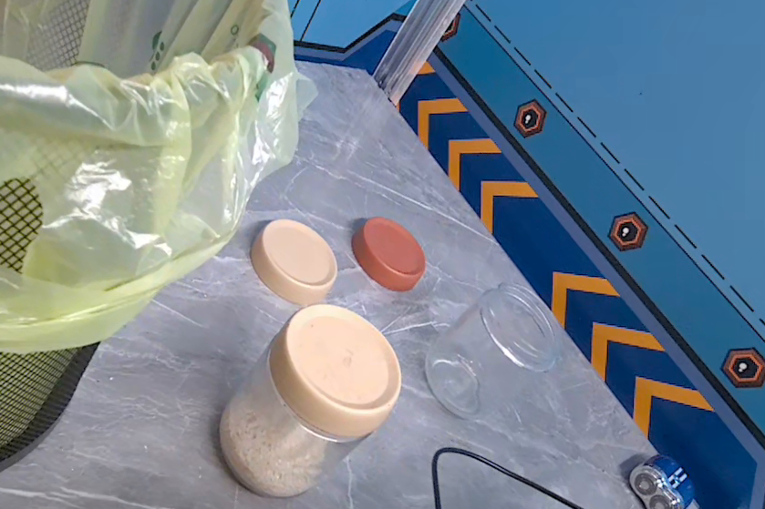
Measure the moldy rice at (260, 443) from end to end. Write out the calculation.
Physical span: about 7.3 cm
Edges: (223, 414), (313, 484)
Span in the image = sqrt((313 - 223)^2 + (484 - 414)^2) = 114 px
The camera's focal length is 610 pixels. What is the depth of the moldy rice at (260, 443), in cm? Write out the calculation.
Depth = focal length * physical span / span in the image = 610 * 7.3 / 114 = 39.1 cm
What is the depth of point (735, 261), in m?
0.70
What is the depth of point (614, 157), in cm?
77.6
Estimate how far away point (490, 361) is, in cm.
63.9
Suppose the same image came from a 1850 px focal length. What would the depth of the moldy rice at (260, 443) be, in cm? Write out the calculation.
Depth = focal length * physical span / span in the image = 1850 * 7.3 / 114 = 118.5 cm
